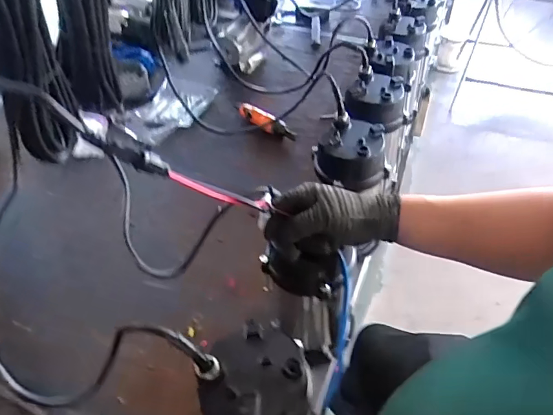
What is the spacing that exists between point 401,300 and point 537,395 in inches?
58.64

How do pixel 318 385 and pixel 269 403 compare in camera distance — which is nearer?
pixel 269 403

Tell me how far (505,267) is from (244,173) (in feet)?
2.361

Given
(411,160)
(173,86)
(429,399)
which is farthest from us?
(411,160)

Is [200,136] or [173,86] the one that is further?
[173,86]

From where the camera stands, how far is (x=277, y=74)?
1433 millimetres

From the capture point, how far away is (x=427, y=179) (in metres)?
2.351

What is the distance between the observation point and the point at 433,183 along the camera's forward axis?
238.4cm

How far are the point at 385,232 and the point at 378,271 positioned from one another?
122.4 cm

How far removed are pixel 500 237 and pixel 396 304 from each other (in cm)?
126.5

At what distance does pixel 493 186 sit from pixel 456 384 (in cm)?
240.2

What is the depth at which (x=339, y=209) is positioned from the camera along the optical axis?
0.516 m

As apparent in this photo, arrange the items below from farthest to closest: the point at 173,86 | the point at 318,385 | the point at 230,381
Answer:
the point at 173,86 > the point at 318,385 > the point at 230,381

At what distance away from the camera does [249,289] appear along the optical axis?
0.826 m

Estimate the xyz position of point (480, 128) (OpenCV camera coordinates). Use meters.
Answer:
(1.144, -0.443, 2.374)

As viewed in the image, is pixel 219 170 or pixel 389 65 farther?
pixel 219 170

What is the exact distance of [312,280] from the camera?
60.1 centimetres

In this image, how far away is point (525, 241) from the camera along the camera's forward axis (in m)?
0.477

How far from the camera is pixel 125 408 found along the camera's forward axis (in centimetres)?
70.7

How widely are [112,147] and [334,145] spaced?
0.410m

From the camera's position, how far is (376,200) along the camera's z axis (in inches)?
20.42

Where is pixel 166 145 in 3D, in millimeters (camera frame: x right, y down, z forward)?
(-260, -150, 1141)

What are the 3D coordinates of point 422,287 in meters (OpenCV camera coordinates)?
(0.562, 0.309, 1.660)
